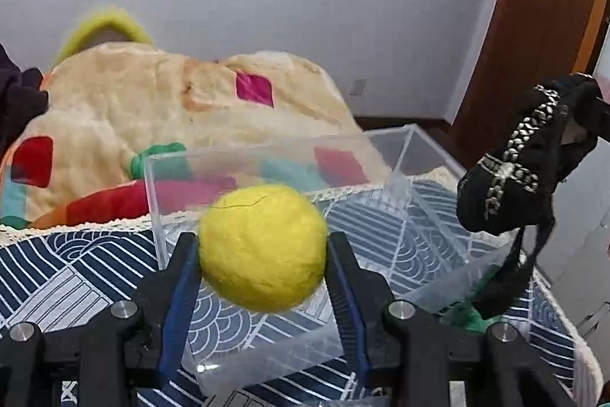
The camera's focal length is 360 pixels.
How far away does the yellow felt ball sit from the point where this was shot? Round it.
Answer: 10 cm.
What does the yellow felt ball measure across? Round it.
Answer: 4 cm.
